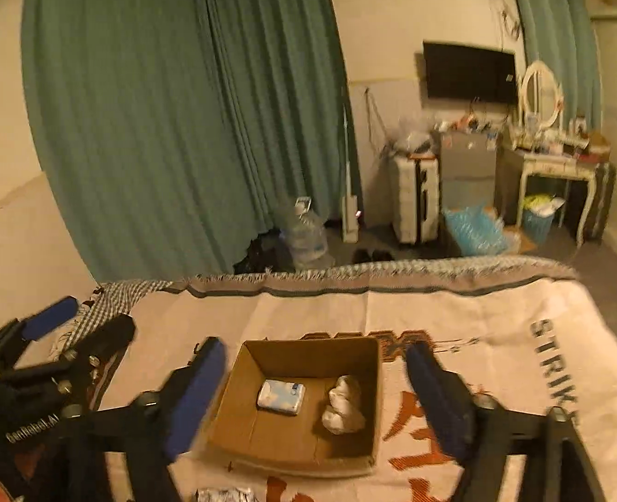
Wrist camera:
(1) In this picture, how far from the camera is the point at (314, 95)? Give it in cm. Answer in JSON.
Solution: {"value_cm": 189.0}
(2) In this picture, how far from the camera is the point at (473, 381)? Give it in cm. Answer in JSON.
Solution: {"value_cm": 38.9}
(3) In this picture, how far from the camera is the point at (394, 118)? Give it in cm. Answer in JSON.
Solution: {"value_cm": 181.8}
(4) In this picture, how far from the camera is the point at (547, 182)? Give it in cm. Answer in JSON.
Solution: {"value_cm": 159.8}
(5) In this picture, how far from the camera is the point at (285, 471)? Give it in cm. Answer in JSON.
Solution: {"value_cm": 30.3}
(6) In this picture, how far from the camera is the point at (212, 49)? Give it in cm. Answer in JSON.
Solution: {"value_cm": 166.8}
